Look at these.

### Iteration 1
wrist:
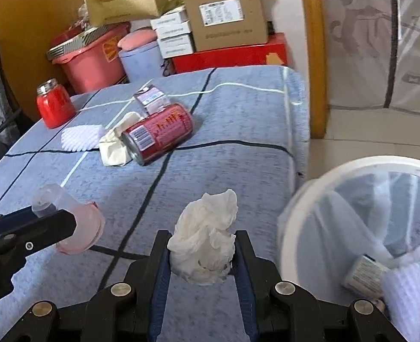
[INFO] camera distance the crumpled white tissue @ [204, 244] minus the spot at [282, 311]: 3.5 cm
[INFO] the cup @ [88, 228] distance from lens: 17.4 cm

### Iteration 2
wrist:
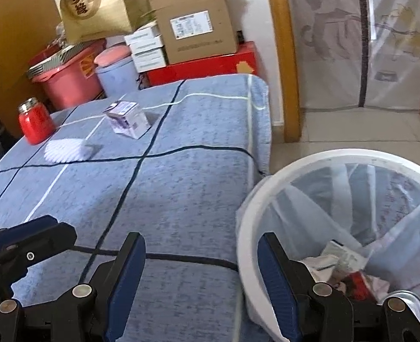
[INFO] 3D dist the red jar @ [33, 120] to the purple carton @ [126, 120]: 31.5 cm
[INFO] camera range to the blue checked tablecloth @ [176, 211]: 27.1 cm
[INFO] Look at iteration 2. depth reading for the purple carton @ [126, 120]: 39.3 cm
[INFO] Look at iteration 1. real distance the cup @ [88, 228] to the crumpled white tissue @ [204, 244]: 11.1 cm
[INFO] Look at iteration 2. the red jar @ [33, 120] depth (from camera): 51.6 cm
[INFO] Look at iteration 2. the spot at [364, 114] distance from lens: 124.2 cm
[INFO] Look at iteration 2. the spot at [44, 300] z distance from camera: 20.6 cm
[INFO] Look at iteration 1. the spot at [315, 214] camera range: 23.8 cm
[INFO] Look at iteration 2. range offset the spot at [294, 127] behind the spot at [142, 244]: 102.3 cm
